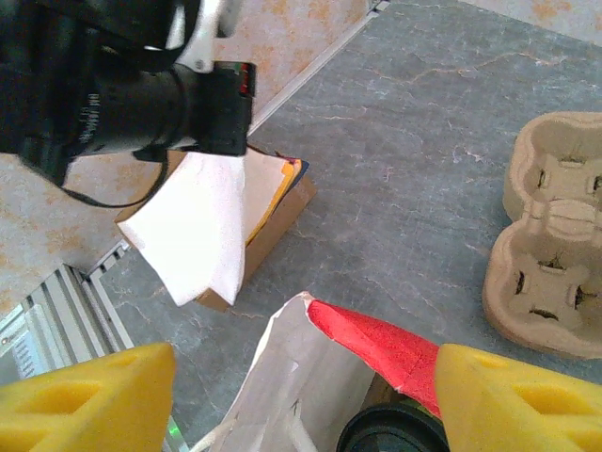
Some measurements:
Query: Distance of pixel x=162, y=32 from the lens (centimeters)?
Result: From the lens, pixel x=162, y=32 is about 17.8 centimeters away.
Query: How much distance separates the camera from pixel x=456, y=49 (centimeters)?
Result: The distance between the lens and pixel x=456, y=49 is 53.1 centimeters.
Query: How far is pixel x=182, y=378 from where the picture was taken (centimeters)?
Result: Seen from the camera, pixel x=182, y=378 lies at a depth of 45.2 centimeters.
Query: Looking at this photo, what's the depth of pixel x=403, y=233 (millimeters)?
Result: Along the camera's viewing axis, pixel x=403, y=233 is 441 millimeters out.
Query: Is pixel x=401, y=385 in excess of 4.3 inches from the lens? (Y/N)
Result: Y
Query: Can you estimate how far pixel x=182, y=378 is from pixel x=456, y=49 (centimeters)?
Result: The distance from pixel x=456, y=49 to pixel x=182, y=378 is 58.5 centimeters.
